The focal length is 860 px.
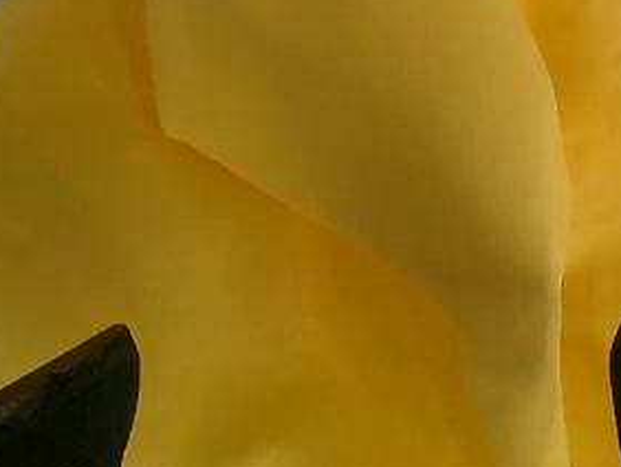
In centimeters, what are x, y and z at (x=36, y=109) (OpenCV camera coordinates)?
(-5.4, -2.5, 17.5)

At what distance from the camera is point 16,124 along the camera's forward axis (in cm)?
17.3

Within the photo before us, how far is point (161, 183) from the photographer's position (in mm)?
185

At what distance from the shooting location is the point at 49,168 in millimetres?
177

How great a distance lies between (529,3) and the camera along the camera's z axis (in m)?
0.23

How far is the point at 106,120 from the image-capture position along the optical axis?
18.0 centimetres

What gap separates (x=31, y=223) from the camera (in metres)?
0.18

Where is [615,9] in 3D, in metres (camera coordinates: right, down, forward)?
(0.085, -0.062, 0.234)

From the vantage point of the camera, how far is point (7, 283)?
0.18 m

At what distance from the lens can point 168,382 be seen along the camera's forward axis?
19.0 cm

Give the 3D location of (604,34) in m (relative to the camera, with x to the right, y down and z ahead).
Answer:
(0.082, -0.055, 0.234)

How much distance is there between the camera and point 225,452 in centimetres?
19.3
